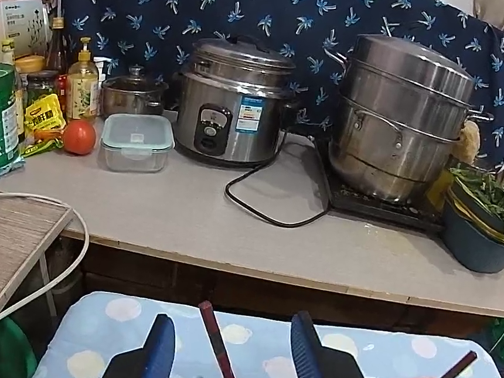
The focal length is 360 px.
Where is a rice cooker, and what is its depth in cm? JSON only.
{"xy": [231, 105], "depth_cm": 69.9}
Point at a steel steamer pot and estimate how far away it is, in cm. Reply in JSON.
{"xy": [401, 117], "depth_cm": 60.0}
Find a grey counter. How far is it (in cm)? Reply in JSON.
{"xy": [207, 222], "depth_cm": 60.7}
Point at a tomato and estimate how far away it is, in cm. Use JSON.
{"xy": [79, 136], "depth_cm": 70.4}
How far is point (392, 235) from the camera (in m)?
0.693
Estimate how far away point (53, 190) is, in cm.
60.4
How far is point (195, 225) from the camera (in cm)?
59.4
